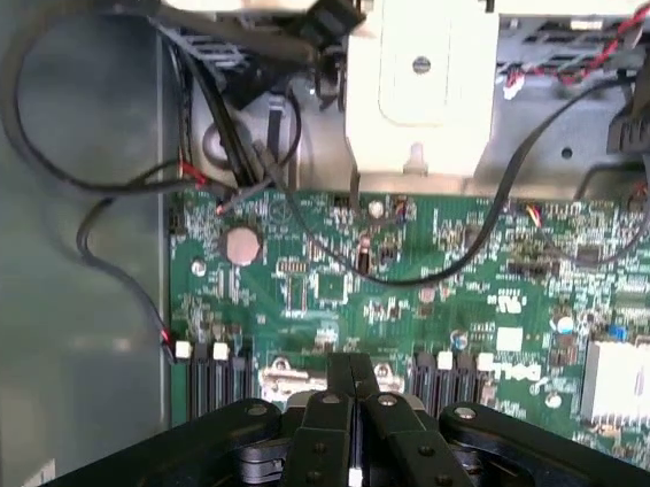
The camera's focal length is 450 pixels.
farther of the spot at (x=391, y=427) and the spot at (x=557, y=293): the spot at (x=557, y=293)
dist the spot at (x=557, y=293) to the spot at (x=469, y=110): 138 mm
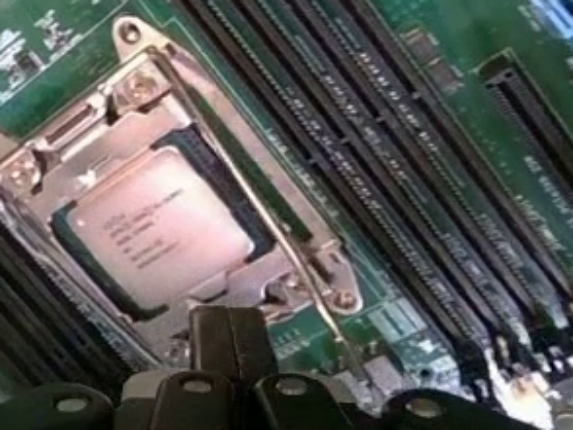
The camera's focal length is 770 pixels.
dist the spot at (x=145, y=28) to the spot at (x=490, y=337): 123 mm
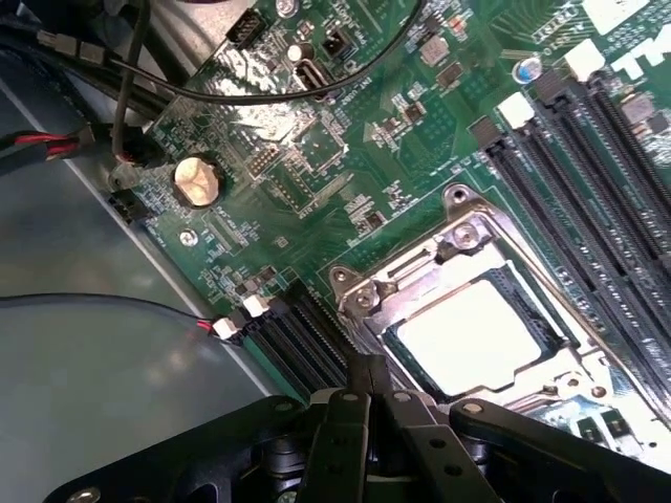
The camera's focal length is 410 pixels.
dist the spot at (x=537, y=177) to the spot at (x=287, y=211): 93 mm
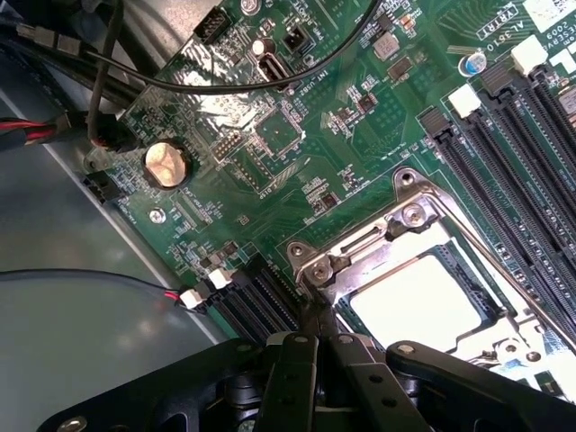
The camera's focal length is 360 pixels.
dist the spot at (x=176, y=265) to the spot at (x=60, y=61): 109 mm
